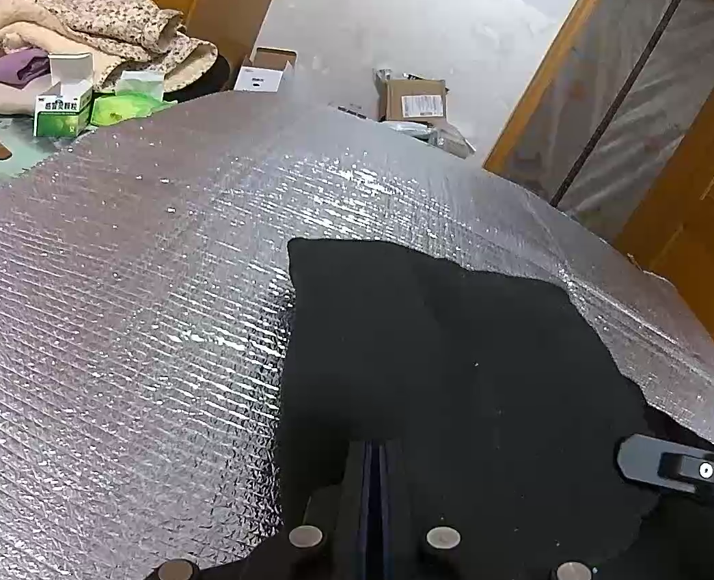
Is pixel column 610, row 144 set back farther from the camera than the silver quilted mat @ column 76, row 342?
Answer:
yep
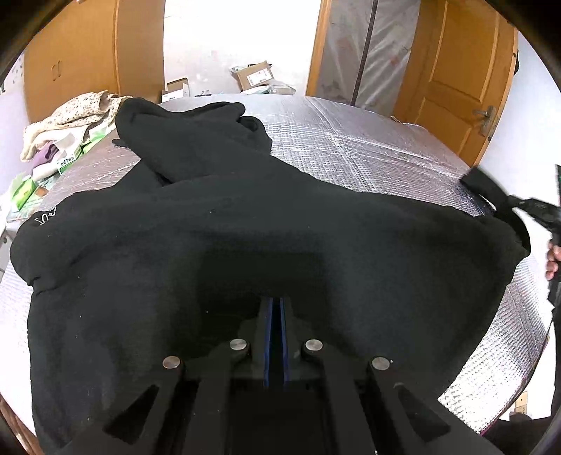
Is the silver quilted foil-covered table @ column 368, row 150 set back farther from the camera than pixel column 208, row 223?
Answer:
yep
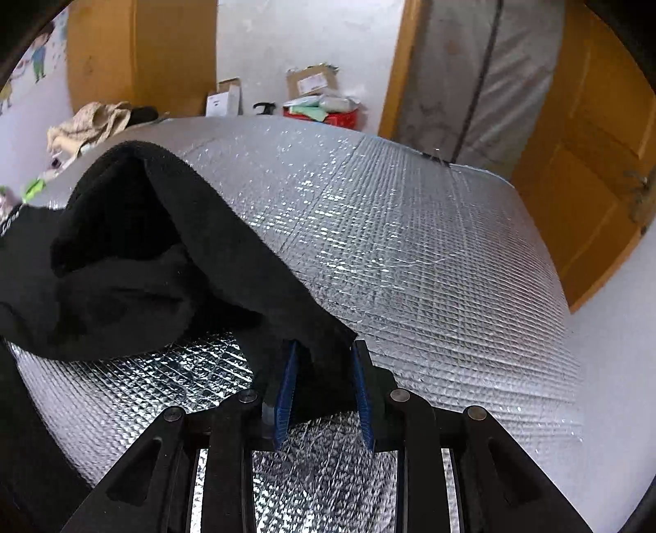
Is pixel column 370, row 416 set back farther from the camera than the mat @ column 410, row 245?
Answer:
nope
